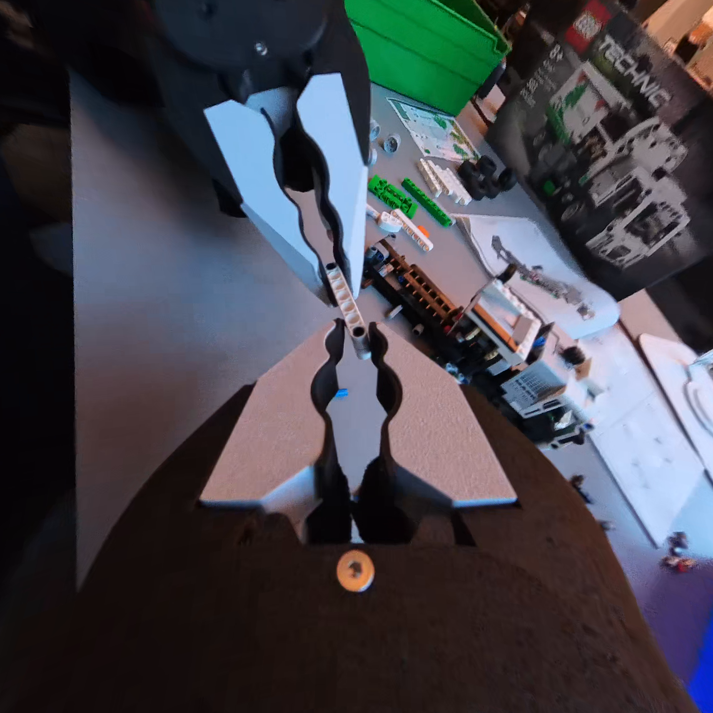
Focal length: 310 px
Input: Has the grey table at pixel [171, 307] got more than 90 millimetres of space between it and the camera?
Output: yep
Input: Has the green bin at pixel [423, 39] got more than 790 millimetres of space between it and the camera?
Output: nope
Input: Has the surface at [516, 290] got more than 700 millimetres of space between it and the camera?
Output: nope
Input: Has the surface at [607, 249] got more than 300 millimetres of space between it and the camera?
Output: yep
